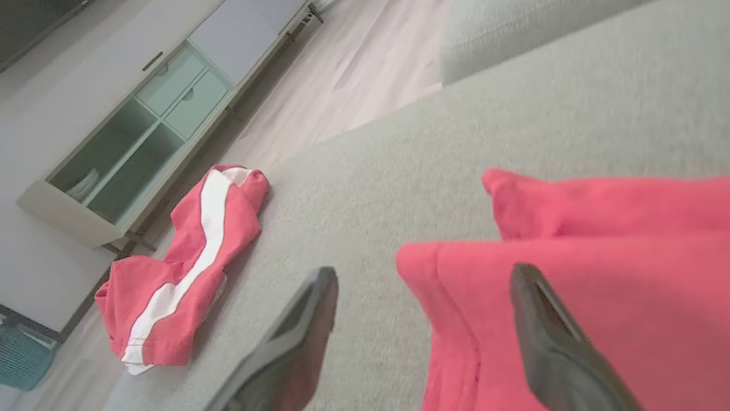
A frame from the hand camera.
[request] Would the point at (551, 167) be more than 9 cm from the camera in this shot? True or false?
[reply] True.
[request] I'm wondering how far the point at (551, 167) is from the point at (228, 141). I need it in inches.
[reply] 97.4 in.
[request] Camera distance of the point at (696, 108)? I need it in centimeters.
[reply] 17.2 cm.
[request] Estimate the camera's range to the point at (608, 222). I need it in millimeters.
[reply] 121 mm.
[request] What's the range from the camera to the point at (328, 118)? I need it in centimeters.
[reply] 171.6 cm.
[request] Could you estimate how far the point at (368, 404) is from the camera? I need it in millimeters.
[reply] 187 mm.
